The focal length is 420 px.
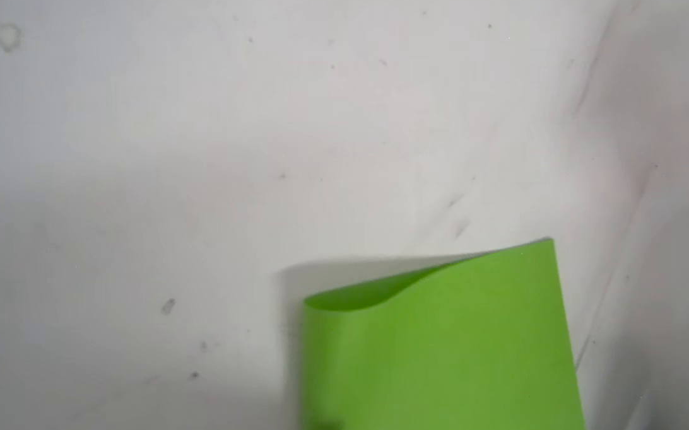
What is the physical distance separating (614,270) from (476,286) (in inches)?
2.82

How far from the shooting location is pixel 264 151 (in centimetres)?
9.3

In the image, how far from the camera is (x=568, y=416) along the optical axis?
0.14m

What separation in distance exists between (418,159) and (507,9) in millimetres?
61

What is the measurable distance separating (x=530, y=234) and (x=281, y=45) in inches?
3.61

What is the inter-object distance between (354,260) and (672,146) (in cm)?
16.6

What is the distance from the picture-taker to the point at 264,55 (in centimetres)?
9.5

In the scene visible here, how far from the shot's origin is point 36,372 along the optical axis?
71 millimetres

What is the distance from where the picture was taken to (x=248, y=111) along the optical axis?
9.2 cm

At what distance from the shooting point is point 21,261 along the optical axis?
0.07m

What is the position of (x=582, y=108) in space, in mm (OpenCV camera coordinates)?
(85, -35, 152)

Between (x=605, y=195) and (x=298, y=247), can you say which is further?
(x=605, y=195)

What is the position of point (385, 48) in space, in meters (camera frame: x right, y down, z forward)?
(0.011, -0.040, 0.111)

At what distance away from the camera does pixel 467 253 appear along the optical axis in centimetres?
12.0

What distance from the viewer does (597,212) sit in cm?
15.3

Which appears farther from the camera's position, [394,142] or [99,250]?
[394,142]

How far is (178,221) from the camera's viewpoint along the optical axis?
0.08m

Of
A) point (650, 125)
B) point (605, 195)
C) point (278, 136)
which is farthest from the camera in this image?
point (650, 125)

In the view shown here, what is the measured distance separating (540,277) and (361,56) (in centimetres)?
8.5

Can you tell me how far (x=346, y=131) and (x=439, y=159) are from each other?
3.0cm

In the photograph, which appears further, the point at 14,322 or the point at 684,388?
the point at 684,388

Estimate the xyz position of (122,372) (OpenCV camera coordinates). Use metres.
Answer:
(-0.041, 0.027, 0.077)

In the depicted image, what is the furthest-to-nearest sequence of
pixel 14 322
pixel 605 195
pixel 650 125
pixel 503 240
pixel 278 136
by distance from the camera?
pixel 650 125 → pixel 605 195 → pixel 503 240 → pixel 278 136 → pixel 14 322
